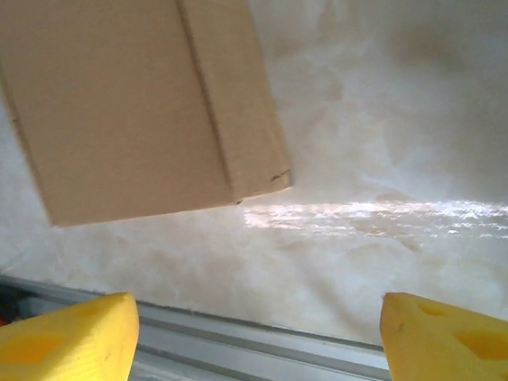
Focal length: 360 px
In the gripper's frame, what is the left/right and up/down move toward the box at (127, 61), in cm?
Left: 5.9 centimetres, then up: 5.0 centimetres.
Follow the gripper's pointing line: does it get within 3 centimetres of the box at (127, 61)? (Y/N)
N.
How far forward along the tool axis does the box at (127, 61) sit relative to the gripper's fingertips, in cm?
Approx. 9.7 centimetres.
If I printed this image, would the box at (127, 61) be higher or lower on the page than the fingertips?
Higher.
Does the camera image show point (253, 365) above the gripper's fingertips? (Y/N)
N.
